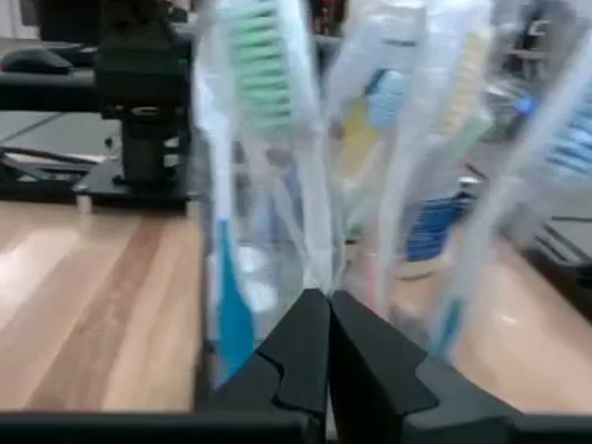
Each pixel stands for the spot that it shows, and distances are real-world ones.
From the spot at x=134, y=100 to the spot at x=106, y=221 it is 4.6 inches.
In this image, the depth of the wrapped toothbrush heads @ x=277, y=36 is roughly 4.6 inches.
Comparing the spot at x=134, y=100 and the spot at x=134, y=368, the more distant object is the spot at x=134, y=100.
The z-distance from the camera to the spot at x=410, y=432 is 2.2 inches.
The spot at x=181, y=315 sits 13.3 inches from the camera.
The estimated depth of the spot at x=362, y=354 from the camera is 2.9 inches.
